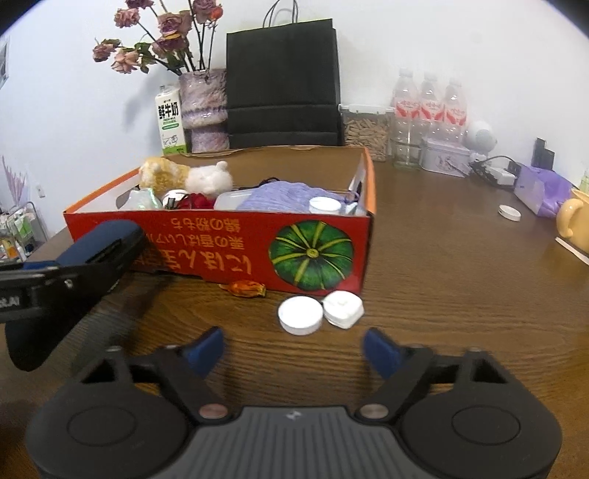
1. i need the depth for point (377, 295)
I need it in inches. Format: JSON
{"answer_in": 8.4}
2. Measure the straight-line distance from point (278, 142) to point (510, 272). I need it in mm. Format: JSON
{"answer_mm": 526}
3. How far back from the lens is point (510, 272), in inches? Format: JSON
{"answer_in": 8.8}
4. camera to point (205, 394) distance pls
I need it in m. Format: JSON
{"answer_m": 0.063}
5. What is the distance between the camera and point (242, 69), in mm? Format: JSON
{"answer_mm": 497}
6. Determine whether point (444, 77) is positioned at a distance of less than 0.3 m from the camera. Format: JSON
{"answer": false}
